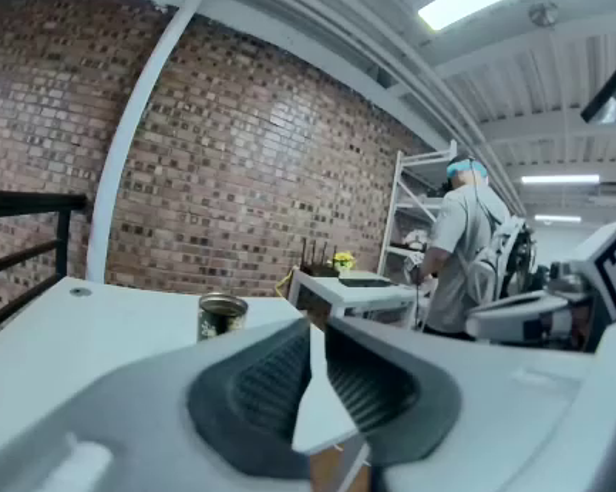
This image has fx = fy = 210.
- depth at the surface at (399, 131): 190cm
- 3D dist the brick wall at (241, 164) to the travel cup at (222, 316): 115cm
- the brick wall at (241, 164) vs the travel cup at (222, 316) farther: the brick wall
- the surface at (401, 147) z-depth: 195cm
- range to the surface at (285, 283): 153cm
- camera-to-surface at (444, 144) distance: 241cm
- depth separation the surface at (162, 299) to the surface at (391, 175): 134cm
- camera-to-surface at (426, 162) distance: 163cm
